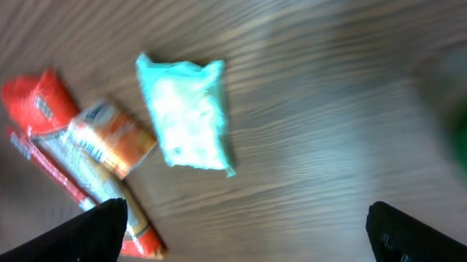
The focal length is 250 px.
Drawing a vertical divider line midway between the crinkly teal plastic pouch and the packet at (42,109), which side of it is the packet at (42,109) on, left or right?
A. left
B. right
A
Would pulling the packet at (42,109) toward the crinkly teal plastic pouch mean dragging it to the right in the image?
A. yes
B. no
A
